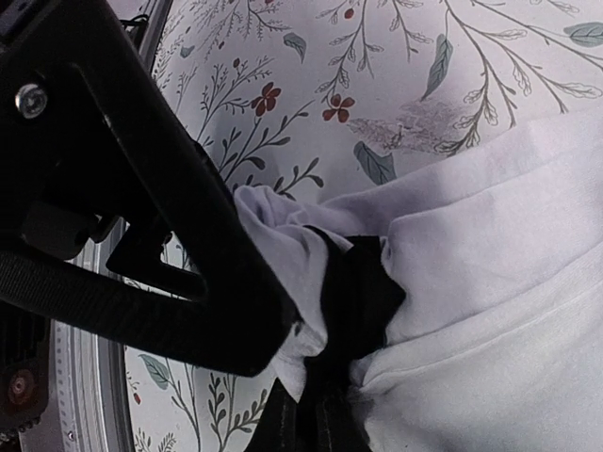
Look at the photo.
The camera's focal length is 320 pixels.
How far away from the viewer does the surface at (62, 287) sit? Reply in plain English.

Roughly 43 mm.

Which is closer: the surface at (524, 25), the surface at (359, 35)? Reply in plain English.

the surface at (524, 25)

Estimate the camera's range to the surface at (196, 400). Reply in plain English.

About 132 mm from the camera.

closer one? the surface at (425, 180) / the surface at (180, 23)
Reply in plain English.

That would be the surface at (425, 180).

